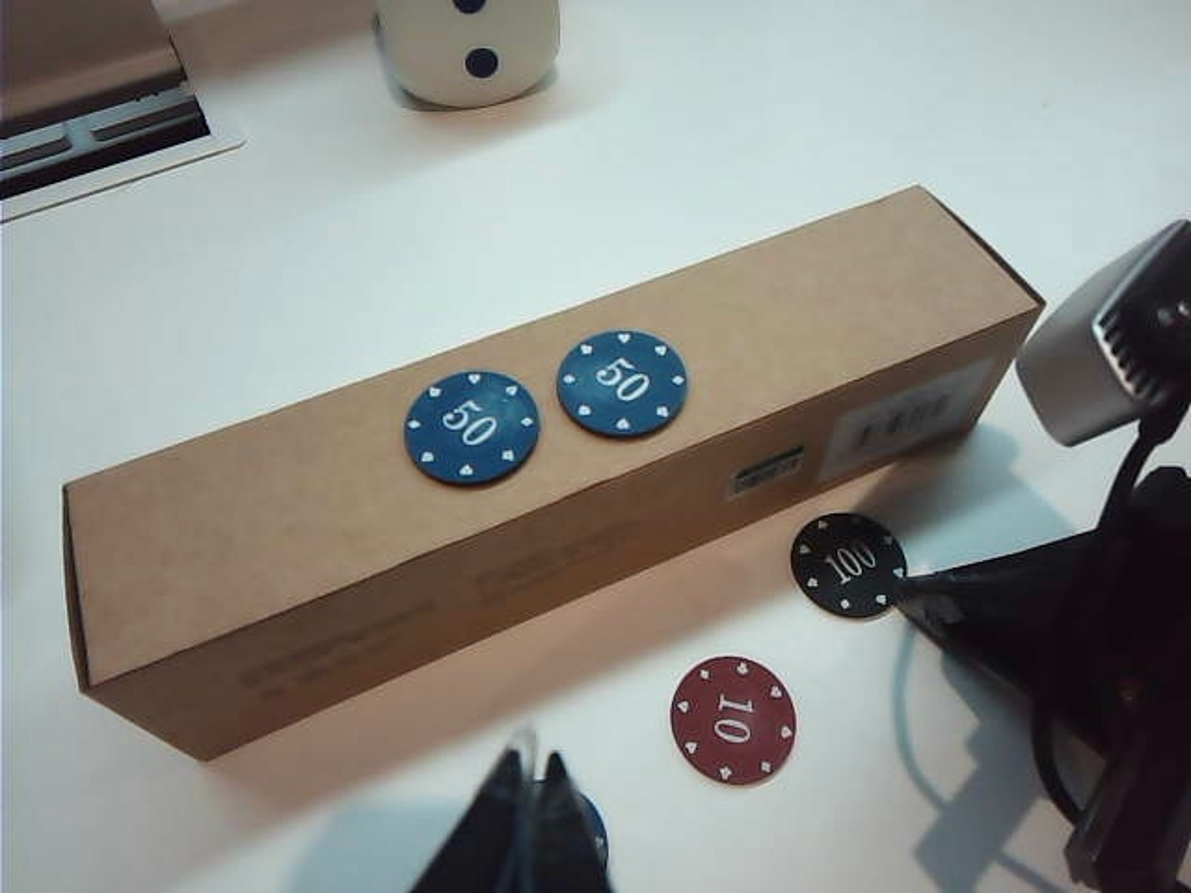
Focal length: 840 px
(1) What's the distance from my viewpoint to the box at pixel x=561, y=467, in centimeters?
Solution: Approximately 23.7 cm.
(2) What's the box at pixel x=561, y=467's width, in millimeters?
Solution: The box at pixel x=561, y=467: about 89 mm.
